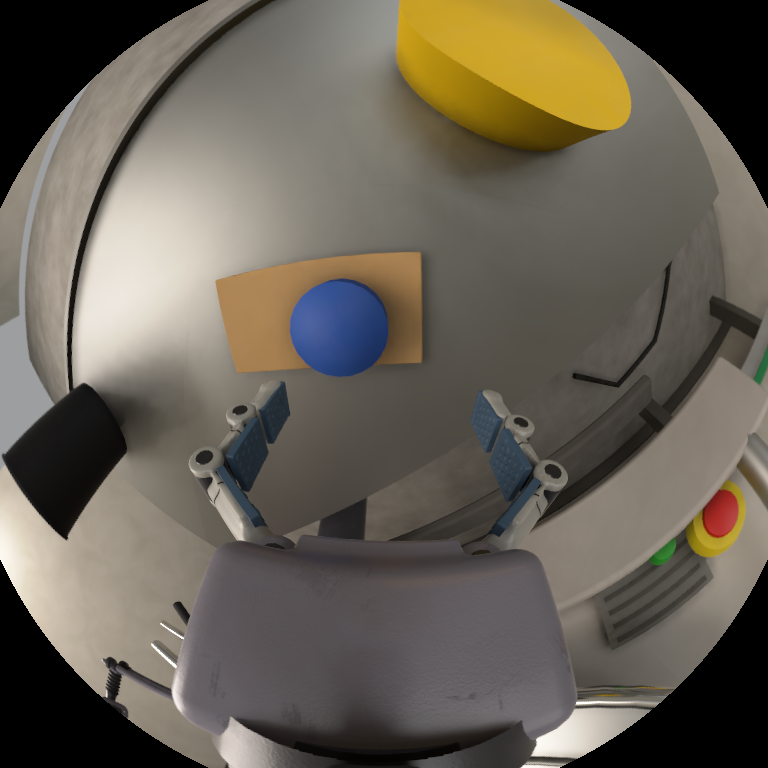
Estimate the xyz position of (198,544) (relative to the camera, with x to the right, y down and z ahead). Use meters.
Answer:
(-2.190, 1.895, 2.009)

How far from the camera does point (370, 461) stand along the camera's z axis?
0.36m

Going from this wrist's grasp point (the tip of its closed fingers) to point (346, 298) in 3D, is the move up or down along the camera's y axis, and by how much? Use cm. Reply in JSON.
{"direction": "up", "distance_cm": 8.3}

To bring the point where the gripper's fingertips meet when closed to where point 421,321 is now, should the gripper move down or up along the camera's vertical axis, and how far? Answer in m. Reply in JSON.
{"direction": "up", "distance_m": 0.075}

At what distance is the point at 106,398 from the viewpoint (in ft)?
1.06

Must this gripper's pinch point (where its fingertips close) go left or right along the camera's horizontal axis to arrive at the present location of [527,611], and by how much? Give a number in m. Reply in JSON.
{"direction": "right", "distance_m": 0.029}

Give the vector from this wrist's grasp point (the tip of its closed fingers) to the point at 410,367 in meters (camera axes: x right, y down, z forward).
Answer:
(0.032, -0.029, 0.151)

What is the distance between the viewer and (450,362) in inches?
11.31

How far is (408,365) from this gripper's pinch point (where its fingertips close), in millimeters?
156

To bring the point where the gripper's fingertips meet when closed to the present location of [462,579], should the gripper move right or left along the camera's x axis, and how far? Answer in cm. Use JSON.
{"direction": "right", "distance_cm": 1.7}

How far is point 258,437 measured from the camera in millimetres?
101

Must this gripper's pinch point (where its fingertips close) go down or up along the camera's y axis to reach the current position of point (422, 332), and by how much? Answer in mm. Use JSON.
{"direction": "up", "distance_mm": 66}

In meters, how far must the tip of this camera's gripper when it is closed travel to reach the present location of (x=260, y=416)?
0.06

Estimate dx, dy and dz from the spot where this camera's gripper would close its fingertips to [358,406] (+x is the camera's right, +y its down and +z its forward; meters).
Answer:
(-0.030, 0.018, 0.178)

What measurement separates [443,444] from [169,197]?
1.668 ft

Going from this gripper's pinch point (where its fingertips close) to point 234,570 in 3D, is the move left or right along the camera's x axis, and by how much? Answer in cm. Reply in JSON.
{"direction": "left", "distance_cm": 2.8}

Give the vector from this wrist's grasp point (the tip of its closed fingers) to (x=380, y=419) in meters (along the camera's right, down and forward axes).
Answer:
(-0.003, 0.036, 0.187)

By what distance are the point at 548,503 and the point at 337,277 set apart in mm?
245

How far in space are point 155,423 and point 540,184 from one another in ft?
2.30

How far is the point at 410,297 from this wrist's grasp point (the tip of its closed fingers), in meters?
0.14
